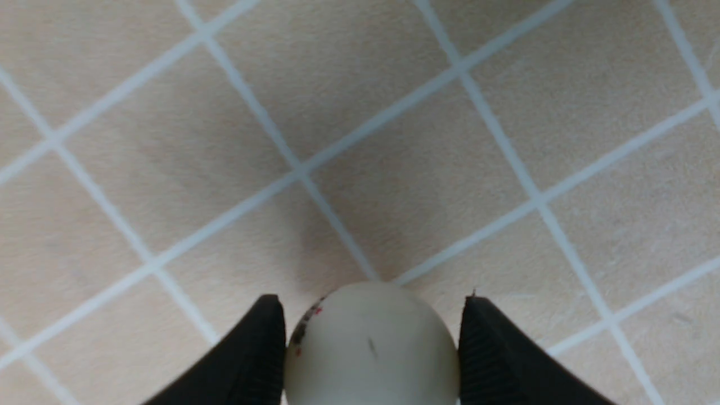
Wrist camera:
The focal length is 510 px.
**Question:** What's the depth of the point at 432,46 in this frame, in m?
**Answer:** 0.123

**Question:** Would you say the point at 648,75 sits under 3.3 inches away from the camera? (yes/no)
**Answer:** no

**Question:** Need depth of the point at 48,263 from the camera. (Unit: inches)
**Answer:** 5.4

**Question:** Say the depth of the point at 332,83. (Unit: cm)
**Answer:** 12.5

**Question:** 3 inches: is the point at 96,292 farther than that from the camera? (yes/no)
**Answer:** yes

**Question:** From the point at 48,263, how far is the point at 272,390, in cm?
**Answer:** 7.7

